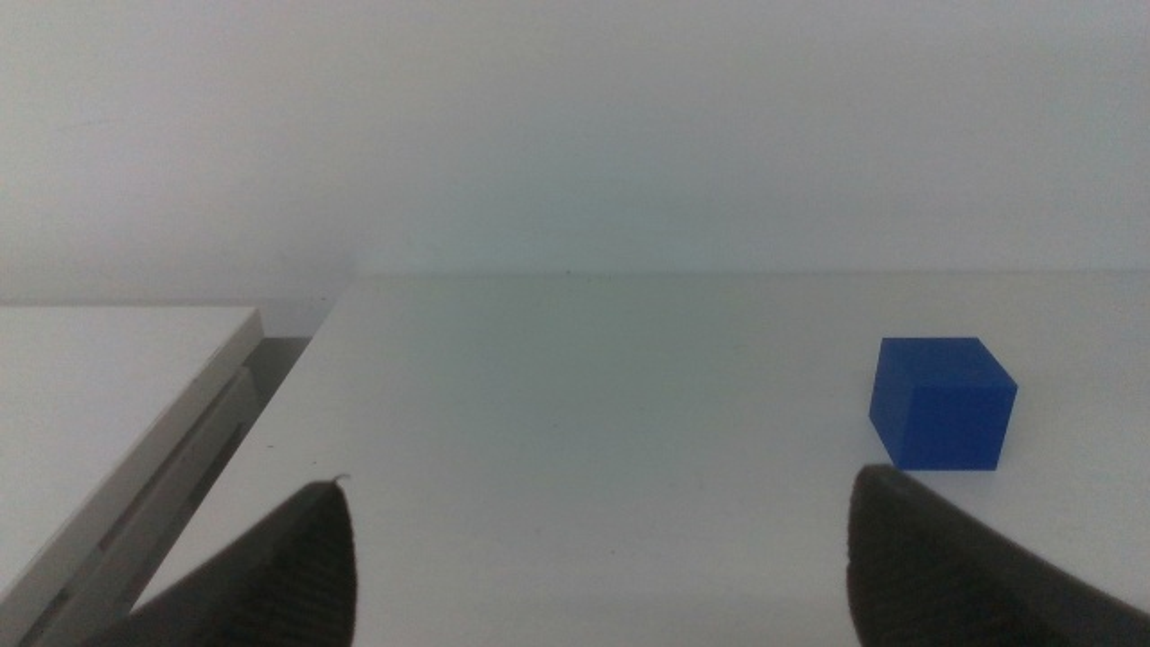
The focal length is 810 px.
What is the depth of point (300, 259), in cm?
65.0
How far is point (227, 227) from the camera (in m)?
0.640
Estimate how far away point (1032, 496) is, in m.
0.398
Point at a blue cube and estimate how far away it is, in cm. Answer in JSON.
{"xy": [944, 385], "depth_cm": 39.1}
